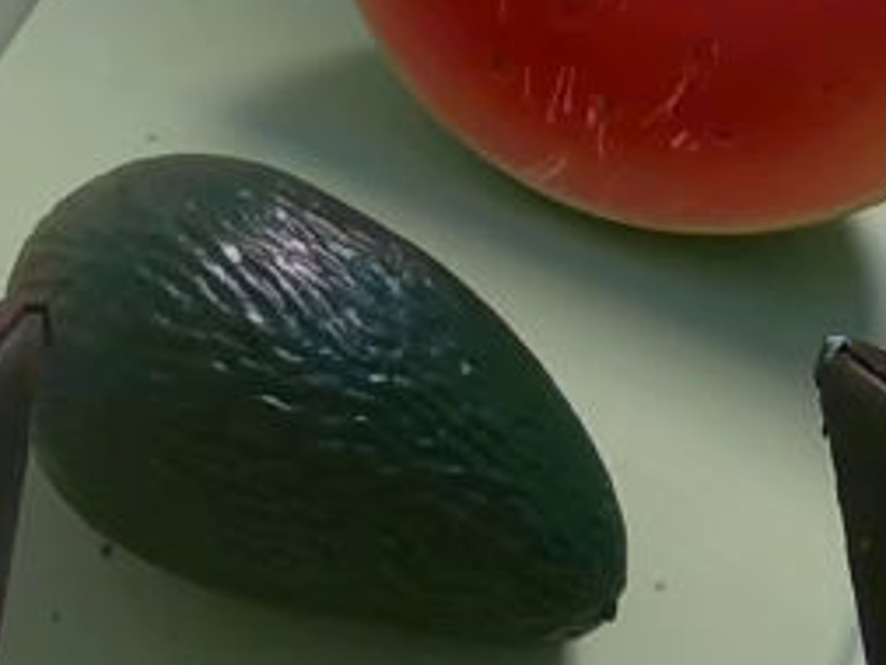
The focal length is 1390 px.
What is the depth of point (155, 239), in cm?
16.9
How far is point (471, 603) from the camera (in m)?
0.169
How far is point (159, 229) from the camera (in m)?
0.170
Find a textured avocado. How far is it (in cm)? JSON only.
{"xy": [313, 393], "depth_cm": 16.0}
